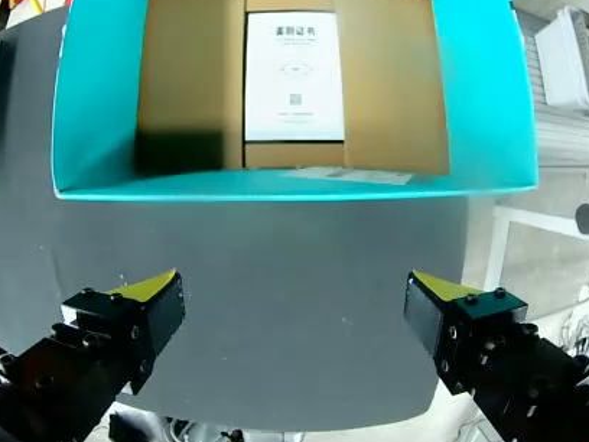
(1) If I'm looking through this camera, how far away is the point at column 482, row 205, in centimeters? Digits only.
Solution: 40.6
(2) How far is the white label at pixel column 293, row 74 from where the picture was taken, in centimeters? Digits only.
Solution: 32.2
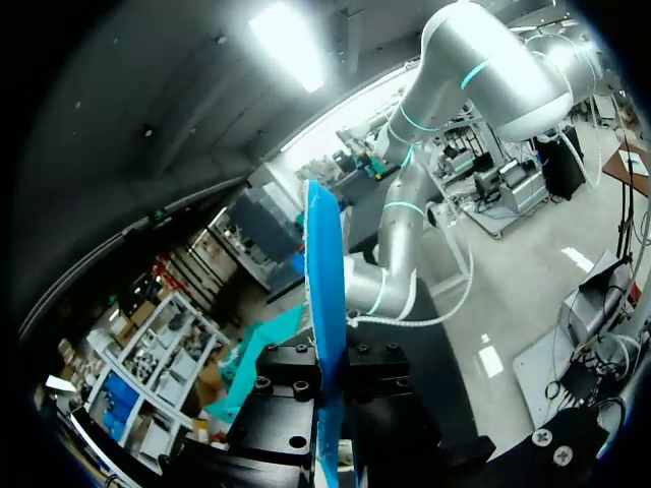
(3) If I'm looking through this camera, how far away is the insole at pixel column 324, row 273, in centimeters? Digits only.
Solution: 7.7
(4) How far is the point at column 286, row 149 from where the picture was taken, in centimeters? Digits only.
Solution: 397.3
